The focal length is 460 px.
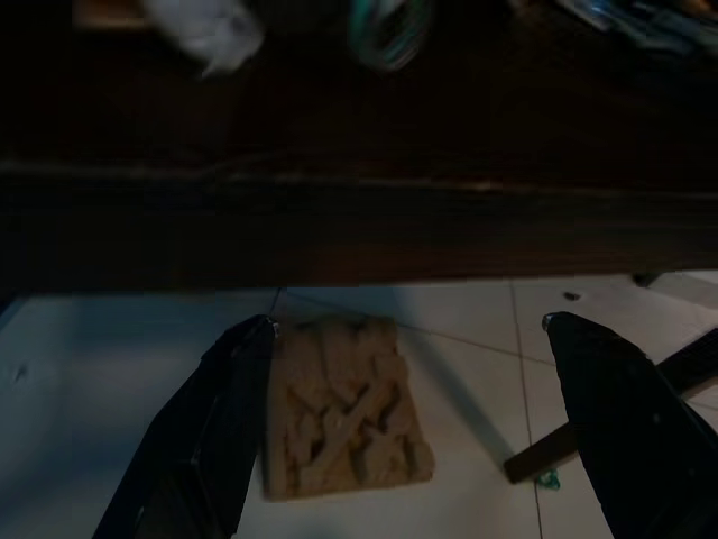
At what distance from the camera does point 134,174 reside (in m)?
0.142

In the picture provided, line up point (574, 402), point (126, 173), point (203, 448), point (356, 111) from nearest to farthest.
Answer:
point (203, 448) → point (574, 402) → point (126, 173) → point (356, 111)

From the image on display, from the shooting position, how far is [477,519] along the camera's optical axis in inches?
31.19

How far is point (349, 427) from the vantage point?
0.743 m

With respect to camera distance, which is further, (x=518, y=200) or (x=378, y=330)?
(x=378, y=330)

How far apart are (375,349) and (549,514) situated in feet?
1.431

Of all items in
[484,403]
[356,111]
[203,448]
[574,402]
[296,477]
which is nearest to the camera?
[203,448]

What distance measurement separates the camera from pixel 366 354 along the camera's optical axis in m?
0.829

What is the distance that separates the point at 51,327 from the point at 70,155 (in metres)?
0.851

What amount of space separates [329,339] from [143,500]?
2.523 ft

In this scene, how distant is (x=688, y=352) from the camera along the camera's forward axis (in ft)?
1.777

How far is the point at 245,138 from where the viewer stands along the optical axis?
159 millimetres

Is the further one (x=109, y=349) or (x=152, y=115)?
(x=109, y=349)

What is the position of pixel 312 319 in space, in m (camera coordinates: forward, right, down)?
(0.907, -0.099, 0.108)

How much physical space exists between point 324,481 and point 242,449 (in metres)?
0.688

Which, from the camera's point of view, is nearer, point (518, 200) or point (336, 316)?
point (518, 200)

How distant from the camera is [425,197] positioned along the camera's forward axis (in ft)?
0.582

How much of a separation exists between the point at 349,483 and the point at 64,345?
0.559 meters

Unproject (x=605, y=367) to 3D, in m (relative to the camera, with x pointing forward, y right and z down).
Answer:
(0.085, 0.046, 0.019)

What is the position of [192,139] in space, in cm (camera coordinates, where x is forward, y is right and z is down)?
(15.2, -5.6, -4.1)

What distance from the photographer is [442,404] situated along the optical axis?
2.906ft

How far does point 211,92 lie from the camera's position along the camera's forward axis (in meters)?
0.170
